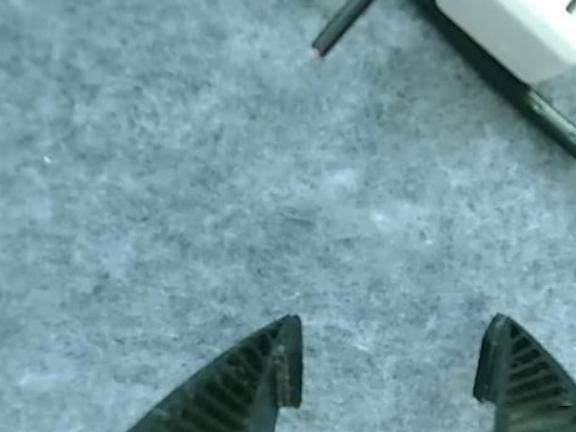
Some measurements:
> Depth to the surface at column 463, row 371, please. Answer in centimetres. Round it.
roughly 15 cm
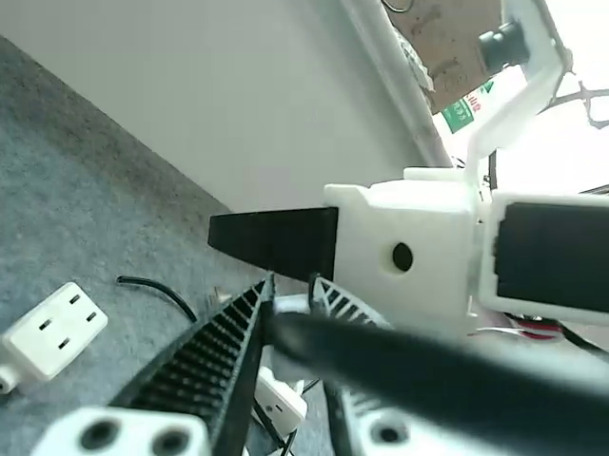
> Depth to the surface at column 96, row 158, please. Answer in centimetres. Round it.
roughly 38 cm
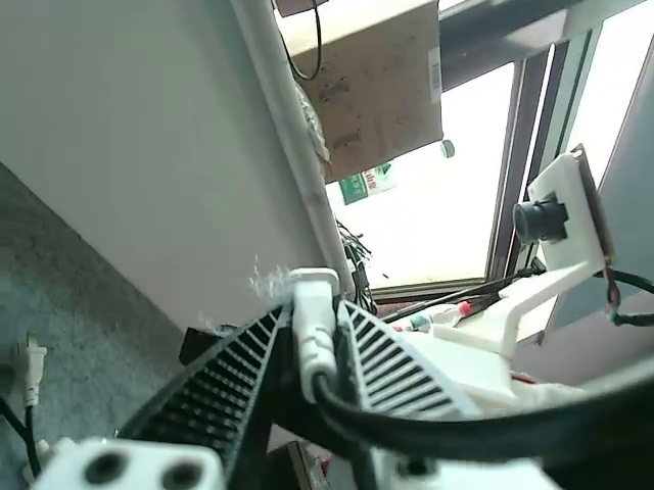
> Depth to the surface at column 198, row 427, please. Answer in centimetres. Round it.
roughly 8 cm
